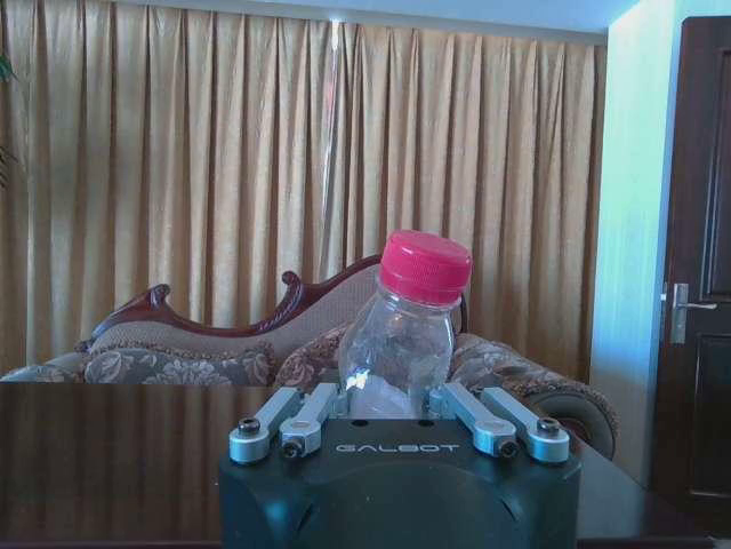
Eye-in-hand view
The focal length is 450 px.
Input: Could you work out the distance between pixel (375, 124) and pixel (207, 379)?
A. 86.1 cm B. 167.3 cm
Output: B
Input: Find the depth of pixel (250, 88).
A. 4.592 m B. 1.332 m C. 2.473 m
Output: C
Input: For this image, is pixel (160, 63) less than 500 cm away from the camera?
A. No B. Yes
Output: B
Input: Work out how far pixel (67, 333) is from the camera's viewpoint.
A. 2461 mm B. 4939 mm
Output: A
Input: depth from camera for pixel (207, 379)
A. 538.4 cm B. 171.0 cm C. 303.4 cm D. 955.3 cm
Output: B
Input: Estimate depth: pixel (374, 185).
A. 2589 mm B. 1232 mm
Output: A
